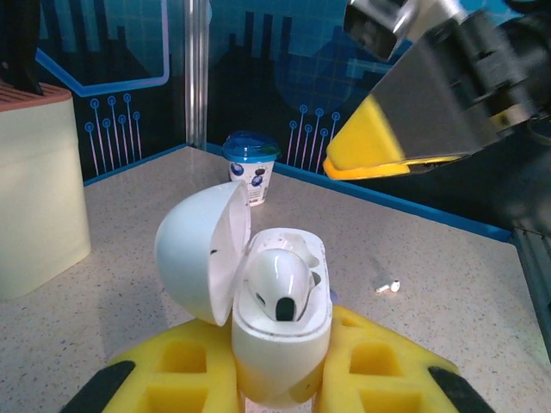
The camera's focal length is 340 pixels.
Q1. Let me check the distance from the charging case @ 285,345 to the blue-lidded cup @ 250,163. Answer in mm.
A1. Straight line: 479 mm.

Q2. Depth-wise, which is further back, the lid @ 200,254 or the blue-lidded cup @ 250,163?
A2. The blue-lidded cup is farther.

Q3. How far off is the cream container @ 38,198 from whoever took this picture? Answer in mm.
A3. Its depth is about 339 mm.

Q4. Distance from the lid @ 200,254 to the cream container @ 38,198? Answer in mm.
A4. That's roughly 362 mm.

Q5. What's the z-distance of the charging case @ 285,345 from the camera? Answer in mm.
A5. About 58 mm.

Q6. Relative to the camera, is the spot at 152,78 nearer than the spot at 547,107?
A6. No.

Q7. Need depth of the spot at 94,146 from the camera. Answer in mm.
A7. Around 626 mm.

